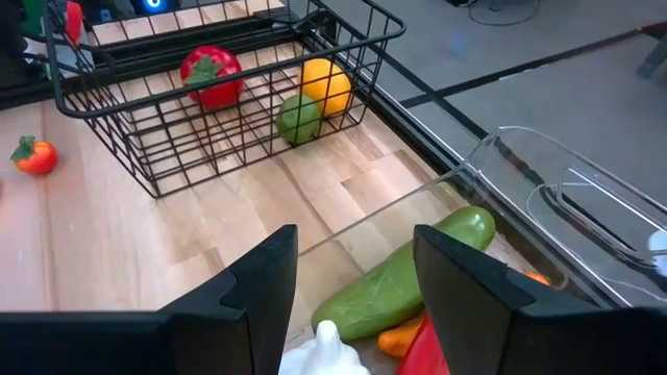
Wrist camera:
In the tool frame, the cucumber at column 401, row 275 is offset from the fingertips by 37mm right, 84mm down and 99mm forward.
